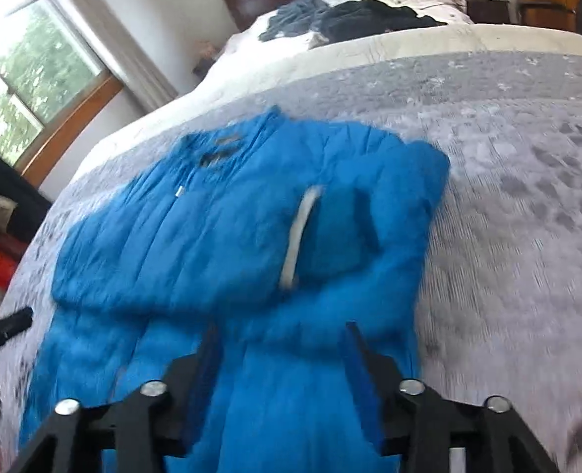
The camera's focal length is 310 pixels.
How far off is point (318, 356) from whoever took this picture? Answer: 6.9in
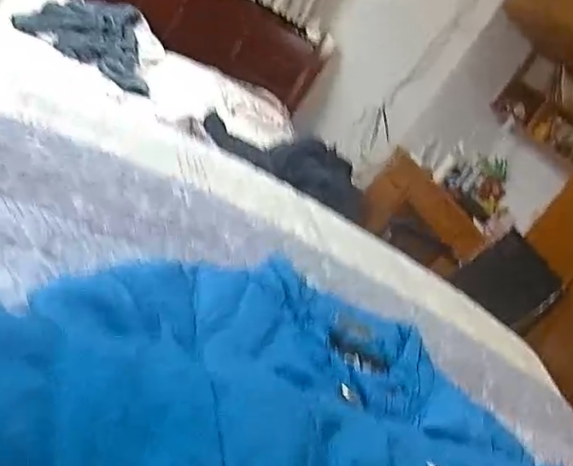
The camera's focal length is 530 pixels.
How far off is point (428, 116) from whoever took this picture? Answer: 127.4in
